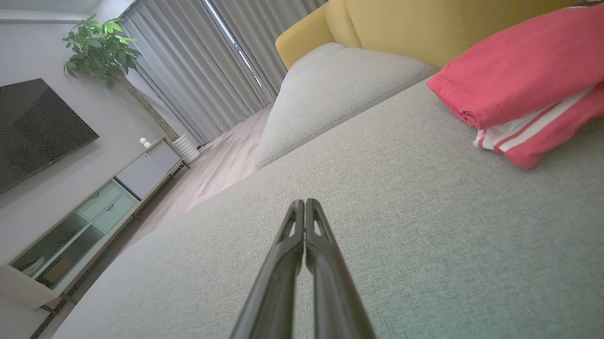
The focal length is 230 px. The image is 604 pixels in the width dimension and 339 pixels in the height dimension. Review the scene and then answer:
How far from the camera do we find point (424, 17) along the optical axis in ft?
1.755

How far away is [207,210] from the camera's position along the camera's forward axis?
435 millimetres

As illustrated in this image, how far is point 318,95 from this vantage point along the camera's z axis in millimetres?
708

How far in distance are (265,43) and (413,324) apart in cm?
373.5

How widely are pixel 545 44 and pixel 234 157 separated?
2258 millimetres

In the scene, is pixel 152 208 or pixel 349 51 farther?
pixel 152 208

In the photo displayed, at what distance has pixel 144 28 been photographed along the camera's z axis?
308.3 cm

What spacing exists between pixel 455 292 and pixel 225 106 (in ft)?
13.097

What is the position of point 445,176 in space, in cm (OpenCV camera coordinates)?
(12.4, -1.0, 20.0)

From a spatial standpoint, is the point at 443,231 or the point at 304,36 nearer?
the point at 443,231

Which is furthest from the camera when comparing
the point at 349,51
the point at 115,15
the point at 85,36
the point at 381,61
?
the point at 115,15

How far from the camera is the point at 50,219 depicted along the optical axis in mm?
1770

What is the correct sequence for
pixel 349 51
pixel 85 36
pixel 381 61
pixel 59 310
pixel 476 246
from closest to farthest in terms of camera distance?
pixel 476 246
pixel 381 61
pixel 349 51
pixel 59 310
pixel 85 36

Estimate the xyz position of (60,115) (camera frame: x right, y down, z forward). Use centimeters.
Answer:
(-230.3, -69.2, 210.1)

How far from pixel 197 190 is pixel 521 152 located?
85.66 inches

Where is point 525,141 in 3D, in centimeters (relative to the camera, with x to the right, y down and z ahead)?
(16.4, -3.4, 16.4)

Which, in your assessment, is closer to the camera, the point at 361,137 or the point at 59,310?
the point at 361,137

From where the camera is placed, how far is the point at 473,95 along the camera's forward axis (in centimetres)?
22.1

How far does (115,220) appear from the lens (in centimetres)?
193.7

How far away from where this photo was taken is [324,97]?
2.207 ft

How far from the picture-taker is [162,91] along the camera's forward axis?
3.533 meters

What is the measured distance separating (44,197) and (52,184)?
149 mm

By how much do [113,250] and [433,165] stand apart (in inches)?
103.82
